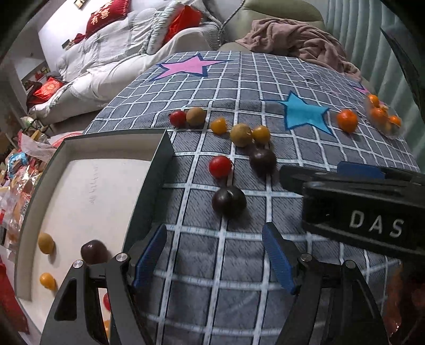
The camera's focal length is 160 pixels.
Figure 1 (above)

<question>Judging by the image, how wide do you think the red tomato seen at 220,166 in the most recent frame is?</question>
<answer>Just about 0.9 in.</answer>
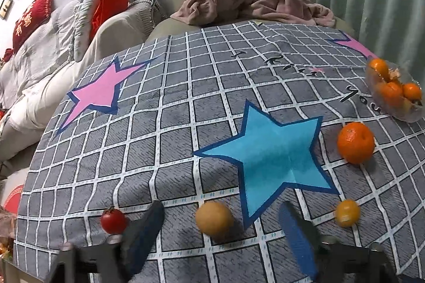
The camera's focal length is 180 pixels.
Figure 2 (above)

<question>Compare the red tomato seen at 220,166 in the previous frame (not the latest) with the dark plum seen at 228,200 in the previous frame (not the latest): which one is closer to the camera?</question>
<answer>The closer one is the dark plum.</answer>
